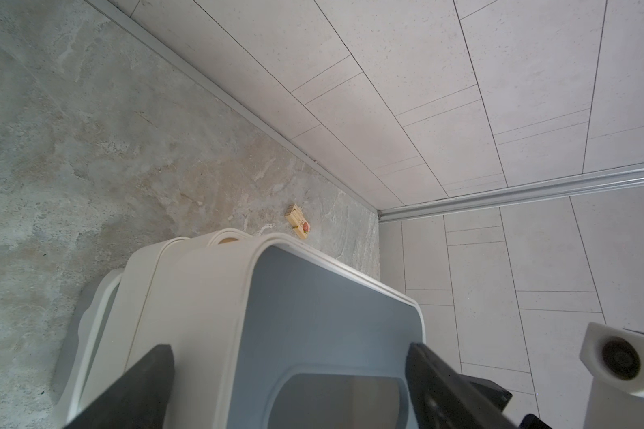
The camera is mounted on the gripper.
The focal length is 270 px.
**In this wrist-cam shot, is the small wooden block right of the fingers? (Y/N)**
Y.

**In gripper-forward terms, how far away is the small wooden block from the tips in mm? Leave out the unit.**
377

